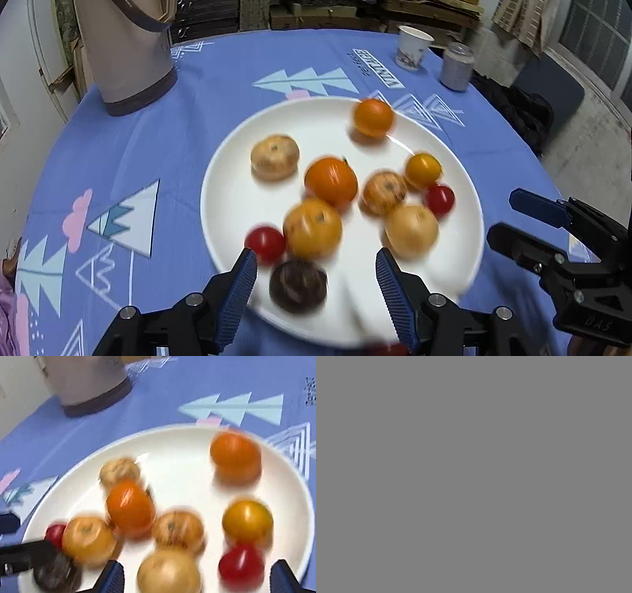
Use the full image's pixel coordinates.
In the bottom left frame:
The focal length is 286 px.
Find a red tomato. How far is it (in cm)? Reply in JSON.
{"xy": [241, 566], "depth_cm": 17.9}
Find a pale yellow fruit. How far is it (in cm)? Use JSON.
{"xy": [169, 581], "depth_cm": 17.3}
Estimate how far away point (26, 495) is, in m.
0.354
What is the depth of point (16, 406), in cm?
126.1
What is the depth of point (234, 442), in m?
0.248
